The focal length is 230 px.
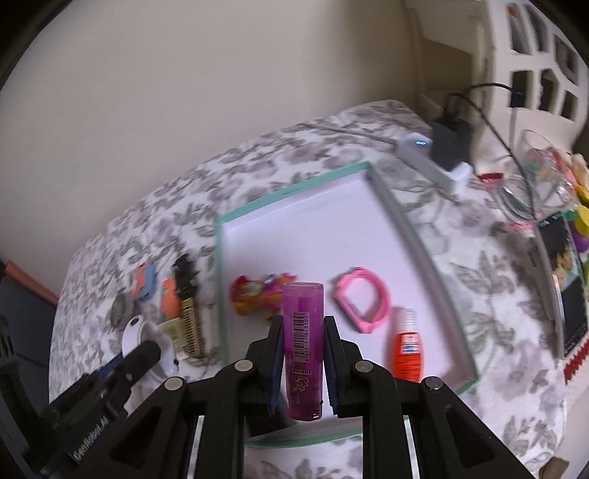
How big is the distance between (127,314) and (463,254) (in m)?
0.48

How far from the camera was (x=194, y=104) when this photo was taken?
42.0 cm

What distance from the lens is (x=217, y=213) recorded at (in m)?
0.38

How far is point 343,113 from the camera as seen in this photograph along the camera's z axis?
1.462 feet

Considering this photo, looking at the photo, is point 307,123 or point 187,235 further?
point 307,123

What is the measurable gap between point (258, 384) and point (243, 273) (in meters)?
0.23

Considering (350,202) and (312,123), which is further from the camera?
(312,123)

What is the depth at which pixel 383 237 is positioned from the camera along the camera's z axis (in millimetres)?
256

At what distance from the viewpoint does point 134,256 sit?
1.359 ft

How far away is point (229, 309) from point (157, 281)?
0.17 m

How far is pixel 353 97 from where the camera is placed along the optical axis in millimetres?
452

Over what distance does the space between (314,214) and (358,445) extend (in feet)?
0.91

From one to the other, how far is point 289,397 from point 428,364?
5.75 inches

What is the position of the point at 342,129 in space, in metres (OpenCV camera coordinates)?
(0.090, -0.214, 0.406)

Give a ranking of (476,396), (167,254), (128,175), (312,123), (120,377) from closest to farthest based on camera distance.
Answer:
(120,377) → (476,396) → (167,254) → (312,123) → (128,175)

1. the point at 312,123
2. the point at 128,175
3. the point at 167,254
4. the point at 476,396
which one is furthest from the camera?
the point at 128,175

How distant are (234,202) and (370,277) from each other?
259 millimetres

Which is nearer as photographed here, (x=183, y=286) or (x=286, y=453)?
(x=286, y=453)

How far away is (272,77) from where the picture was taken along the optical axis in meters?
0.41

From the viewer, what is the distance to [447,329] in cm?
17.6

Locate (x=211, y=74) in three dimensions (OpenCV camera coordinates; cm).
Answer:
(-17.5, -35.5, 37.9)

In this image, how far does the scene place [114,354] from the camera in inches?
11.51

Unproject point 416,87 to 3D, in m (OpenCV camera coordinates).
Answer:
(0.293, -0.386, 0.426)
